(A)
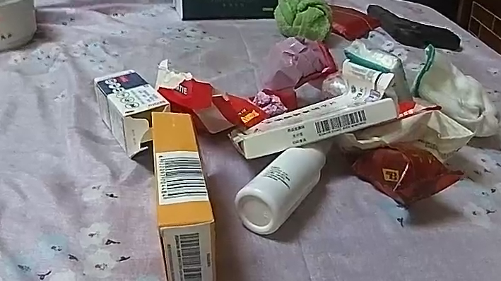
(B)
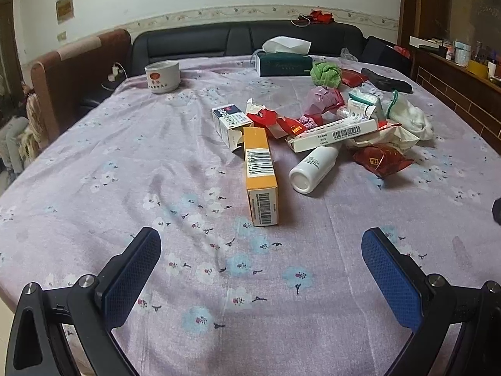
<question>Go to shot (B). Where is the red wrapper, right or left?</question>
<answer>Right</answer>
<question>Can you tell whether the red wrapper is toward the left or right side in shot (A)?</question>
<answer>Right</answer>
